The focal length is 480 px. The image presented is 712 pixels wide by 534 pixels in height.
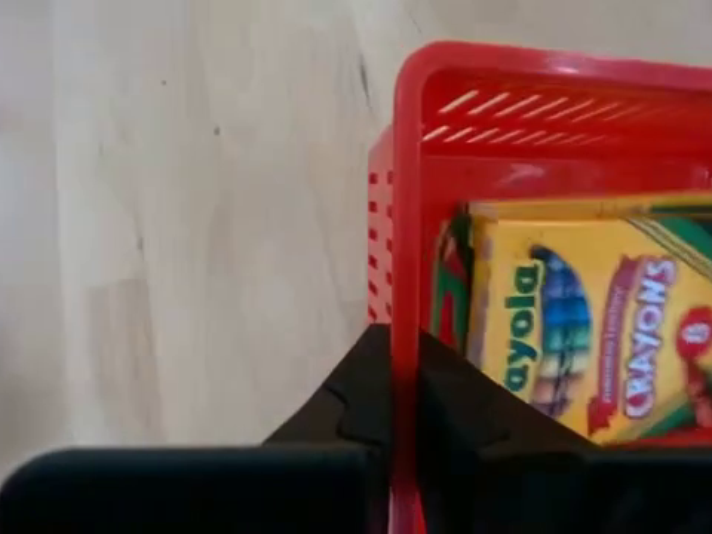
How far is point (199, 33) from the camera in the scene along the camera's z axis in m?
0.296

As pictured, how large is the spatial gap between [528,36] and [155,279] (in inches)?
9.59

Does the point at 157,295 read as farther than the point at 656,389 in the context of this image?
Yes

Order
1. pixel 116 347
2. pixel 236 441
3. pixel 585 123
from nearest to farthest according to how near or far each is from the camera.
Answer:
pixel 585 123
pixel 236 441
pixel 116 347

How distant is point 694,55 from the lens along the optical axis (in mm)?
255

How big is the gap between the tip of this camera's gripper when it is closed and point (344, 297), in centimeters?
12.7

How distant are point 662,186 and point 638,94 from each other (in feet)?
0.265

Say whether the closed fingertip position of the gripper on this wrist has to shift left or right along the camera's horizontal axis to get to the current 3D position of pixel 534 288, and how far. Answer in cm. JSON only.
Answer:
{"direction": "right", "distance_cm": 4.2}

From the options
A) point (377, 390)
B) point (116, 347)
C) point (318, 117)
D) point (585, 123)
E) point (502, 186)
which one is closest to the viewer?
point (377, 390)

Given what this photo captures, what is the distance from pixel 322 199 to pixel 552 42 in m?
0.155

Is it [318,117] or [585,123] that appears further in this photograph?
[318,117]

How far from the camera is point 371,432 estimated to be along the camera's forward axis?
0.061 meters

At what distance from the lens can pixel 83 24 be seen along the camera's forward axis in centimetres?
30.9

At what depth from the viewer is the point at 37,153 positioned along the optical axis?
0.282 meters

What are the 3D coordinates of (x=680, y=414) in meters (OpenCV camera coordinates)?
(0.109, 0.050, 0.162)

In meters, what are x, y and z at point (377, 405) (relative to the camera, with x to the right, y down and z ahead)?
(0.003, 0.020, 0.068)

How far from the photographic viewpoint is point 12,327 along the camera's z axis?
25.1 centimetres

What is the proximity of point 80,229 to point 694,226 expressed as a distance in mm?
283

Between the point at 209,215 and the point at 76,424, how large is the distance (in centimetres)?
12.1

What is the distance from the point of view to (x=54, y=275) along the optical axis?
257mm

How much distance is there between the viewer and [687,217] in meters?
0.155

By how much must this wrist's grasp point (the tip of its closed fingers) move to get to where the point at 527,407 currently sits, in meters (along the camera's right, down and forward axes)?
(0.014, 0.002, -0.040)

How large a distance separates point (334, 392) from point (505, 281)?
8.0 centimetres

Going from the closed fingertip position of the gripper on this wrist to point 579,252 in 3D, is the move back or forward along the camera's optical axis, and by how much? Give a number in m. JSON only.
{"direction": "forward", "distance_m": 0.034}

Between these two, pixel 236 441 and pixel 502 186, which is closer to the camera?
pixel 502 186

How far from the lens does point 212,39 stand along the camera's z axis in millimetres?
293

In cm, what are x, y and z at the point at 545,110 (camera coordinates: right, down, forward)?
(4.6, -3.8, 11.7)
